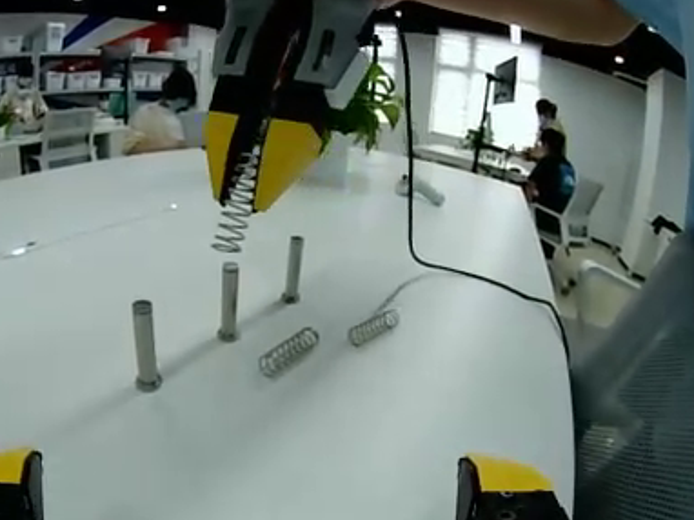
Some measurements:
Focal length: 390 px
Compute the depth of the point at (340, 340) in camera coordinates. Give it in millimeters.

293 mm

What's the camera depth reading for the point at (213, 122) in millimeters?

179 mm

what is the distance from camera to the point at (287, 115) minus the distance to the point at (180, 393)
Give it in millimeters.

-33 mm

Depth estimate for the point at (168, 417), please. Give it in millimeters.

184 mm

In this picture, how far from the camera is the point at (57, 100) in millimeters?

3828 mm

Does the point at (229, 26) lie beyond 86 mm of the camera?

Yep

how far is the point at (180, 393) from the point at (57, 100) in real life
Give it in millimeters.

5716 mm

